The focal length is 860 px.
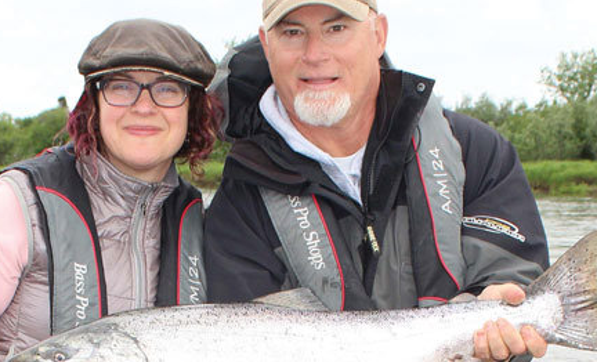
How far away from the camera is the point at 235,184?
3.93 m

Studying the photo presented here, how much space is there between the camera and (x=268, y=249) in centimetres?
380

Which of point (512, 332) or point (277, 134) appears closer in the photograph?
point (512, 332)

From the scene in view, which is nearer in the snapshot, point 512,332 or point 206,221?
point 512,332

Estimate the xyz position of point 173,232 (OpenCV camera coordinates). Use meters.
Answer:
(-0.54, 0.22, 3.70)

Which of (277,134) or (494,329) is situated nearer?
(494,329)

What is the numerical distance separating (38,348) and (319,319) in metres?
1.07

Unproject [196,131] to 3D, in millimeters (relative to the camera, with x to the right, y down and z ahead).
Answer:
(-457, -221, 3871)

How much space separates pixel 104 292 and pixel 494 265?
5.26 ft

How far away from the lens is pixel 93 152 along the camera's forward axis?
3.58 m

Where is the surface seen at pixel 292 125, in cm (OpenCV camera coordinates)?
(-3, -26, 395)

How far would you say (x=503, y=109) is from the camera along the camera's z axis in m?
77.4

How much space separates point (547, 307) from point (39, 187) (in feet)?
6.70

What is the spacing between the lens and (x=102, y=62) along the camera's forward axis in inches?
136

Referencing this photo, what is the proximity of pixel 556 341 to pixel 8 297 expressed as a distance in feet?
6.90

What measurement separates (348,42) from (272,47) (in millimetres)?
350

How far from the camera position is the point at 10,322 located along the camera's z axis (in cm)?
336

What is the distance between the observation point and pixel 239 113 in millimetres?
4079

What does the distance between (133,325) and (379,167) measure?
129 cm

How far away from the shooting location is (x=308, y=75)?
3.82 m

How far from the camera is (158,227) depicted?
3.72 metres
